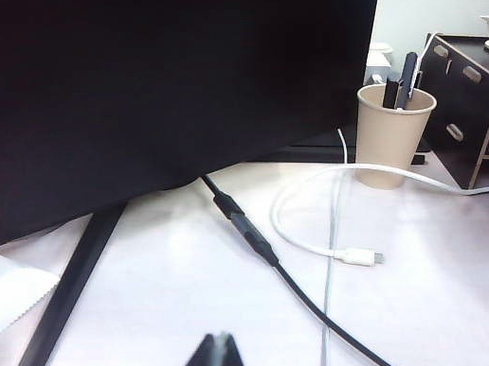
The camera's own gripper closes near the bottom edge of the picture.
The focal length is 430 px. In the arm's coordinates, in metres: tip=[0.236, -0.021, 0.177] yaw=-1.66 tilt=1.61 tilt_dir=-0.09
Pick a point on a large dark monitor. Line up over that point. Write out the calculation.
Large dark monitor: at (140, 71)
Spot straight below the gripper: below the picture
Offset right in the picture ~ -0.078 m
Offset up in the picture ~ 0.230 m
Picture right, in the arm's axes = (cos(yaw), sin(yaw)) = (cos(-1.66), sin(-1.66)) = (-0.089, -0.996)
Picture up, in the arm's axes = (-sin(yaw), cos(yaw)) = (0.996, -0.089)
Move = offset right * picture right + offset up * picture up = -0.078 * (-0.089, -0.996) + 0.230 * (0.996, -0.089) = (0.236, 0.057) m
New position = tip + move = (0.236, -0.021) + (0.236, 0.057) = (0.472, 0.036) m
Distance to move = sqrt(0.236**2 + 0.057**2) = 0.243 m
Lined up before moving (within 0.02 m)? 0.243 >= 0.02, so no
